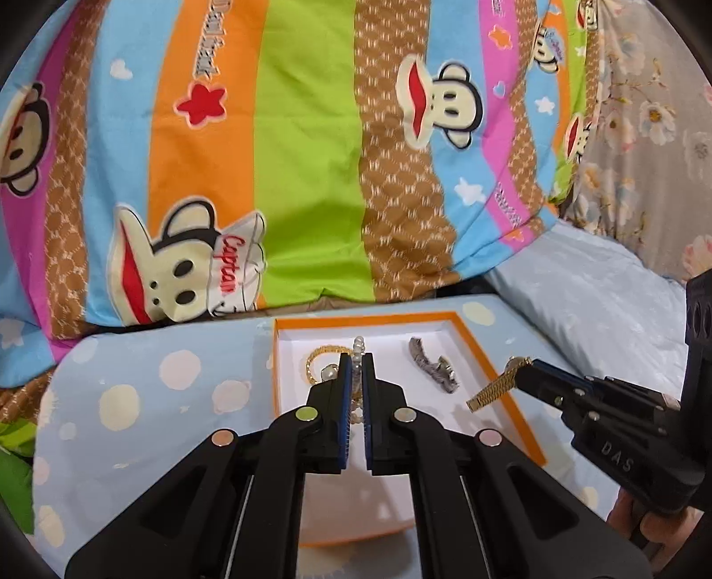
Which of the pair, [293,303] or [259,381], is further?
[293,303]

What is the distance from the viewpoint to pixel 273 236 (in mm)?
321

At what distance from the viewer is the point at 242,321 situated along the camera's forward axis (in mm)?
289

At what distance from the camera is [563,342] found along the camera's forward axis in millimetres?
296

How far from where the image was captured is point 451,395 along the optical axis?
24.6 cm

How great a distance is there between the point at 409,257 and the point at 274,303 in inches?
7.74

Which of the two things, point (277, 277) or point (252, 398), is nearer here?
point (252, 398)

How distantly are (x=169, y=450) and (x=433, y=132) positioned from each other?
550 mm

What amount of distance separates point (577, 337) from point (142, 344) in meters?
0.547

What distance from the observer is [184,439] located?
0.548 ft

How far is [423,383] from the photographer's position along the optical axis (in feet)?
0.840

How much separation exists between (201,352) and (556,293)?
503mm

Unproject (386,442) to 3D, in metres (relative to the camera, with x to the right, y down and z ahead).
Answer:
(0.009, 0.042, 0.067)

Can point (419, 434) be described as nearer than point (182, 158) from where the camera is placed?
Yes

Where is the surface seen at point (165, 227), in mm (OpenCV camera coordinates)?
(-213, -69, 249)

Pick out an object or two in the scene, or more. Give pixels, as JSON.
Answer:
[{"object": "pearl strand", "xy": [357, 345]}]

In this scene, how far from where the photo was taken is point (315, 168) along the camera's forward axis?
0.319 m

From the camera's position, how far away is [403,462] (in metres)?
0.062
